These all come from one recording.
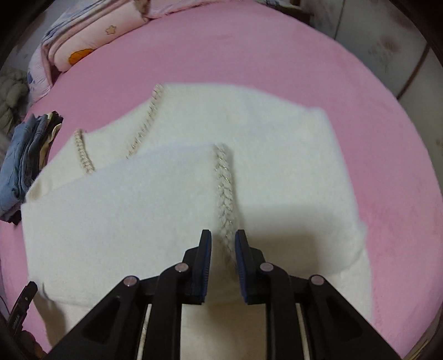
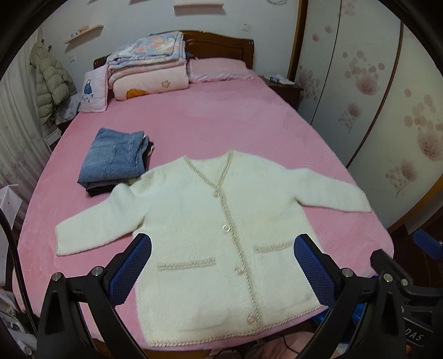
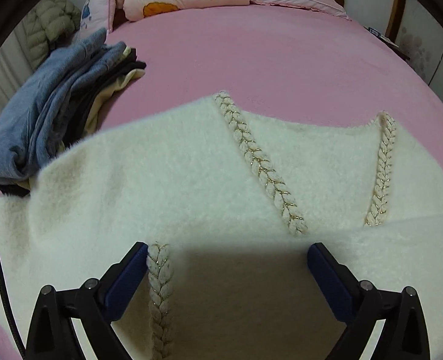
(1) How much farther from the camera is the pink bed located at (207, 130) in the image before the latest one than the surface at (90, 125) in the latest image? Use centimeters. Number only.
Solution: 63.2
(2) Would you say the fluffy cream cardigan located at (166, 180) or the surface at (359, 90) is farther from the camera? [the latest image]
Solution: surface at (359, 90)
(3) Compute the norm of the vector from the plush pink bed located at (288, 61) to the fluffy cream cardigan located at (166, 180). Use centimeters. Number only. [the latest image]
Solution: 26.2
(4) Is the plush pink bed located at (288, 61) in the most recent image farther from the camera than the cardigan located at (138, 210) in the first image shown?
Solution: yes
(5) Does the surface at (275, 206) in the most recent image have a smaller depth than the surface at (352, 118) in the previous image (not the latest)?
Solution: yes
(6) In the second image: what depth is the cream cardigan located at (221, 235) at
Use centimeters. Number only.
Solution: 46.8
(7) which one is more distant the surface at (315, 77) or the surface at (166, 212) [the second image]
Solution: surface at (315, 77)
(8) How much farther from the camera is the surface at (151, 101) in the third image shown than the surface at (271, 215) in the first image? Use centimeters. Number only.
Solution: 5.7
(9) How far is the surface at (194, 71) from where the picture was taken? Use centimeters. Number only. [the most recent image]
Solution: 23.5
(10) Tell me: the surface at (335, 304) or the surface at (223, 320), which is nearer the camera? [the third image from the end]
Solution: surface at (335, 304)
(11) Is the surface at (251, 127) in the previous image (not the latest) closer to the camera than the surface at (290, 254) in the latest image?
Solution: no
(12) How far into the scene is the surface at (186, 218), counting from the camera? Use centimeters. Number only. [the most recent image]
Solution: 12.1
